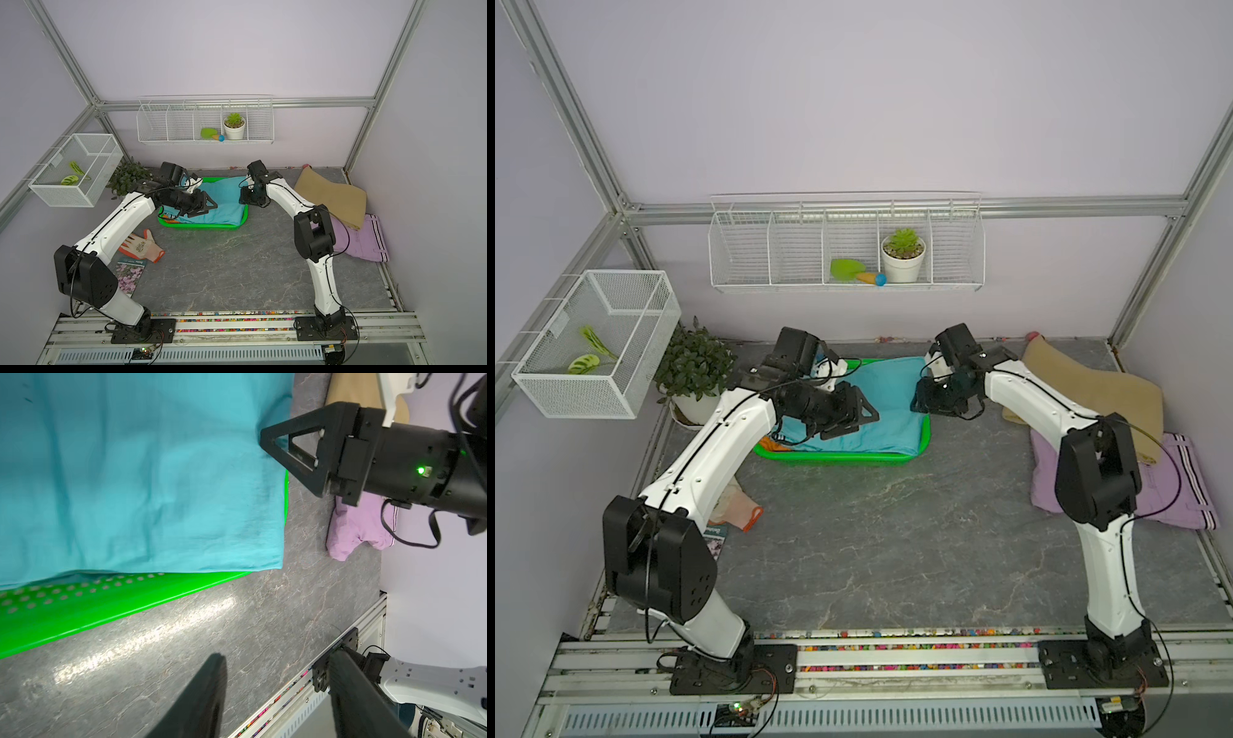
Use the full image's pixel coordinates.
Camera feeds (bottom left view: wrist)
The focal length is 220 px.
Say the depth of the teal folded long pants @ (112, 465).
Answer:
15.0 cm.
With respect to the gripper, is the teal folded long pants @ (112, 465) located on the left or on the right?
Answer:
Left.
